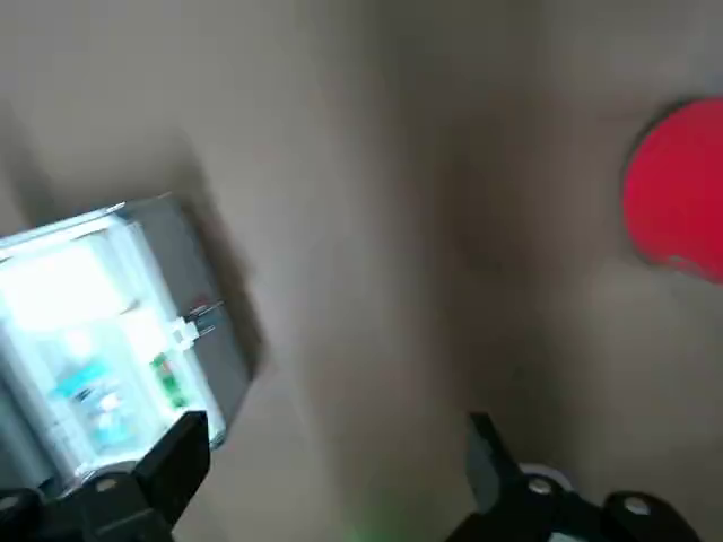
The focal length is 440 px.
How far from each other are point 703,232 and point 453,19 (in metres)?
0.298

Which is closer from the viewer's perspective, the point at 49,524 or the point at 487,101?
the point at 49,524

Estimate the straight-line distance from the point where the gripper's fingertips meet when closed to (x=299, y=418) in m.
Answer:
0.431

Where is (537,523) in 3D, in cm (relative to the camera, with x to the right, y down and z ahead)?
(3.3, 4.7, 8.3)

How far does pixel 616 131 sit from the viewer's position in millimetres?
461

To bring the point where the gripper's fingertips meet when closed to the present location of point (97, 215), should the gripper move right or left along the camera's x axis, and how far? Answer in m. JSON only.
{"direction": "left", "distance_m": 0.222}

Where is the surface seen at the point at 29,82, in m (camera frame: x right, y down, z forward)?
(-0.343, -0.200, 0.447)

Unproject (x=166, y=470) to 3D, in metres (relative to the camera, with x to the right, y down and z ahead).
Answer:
(-0.050, 0.050, 0.112)

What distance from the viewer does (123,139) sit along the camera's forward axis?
0.463 metres

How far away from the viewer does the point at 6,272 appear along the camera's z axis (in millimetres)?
389

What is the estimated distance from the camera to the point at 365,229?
491 millimetres

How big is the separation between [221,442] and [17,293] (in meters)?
0.240

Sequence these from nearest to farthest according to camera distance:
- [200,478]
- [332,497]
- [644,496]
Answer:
[644,496] < [200,478] < [332,497]

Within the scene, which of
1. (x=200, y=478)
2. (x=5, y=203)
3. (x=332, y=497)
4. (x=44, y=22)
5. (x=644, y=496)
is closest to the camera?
(x=644, y=496)

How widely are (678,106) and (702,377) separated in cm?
33.2

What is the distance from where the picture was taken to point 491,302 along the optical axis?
515 millimetres

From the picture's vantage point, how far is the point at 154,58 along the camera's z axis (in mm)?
440

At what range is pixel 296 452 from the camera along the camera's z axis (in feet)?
1.885

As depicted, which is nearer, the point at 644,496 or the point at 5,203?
the point at 644,496

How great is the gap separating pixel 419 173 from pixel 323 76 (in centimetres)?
14.0

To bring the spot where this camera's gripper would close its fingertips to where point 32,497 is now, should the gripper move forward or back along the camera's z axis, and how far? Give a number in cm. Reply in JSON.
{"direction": "back", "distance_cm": 6.0}

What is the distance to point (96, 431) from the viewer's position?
0.455m

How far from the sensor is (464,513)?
1.984 feet

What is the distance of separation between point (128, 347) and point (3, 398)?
12.5 cm

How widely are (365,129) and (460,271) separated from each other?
19.0 cm

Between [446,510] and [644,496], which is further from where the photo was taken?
[446,510]

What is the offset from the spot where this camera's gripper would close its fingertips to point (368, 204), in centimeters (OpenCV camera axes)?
(1.4, -13.0, 32.7)
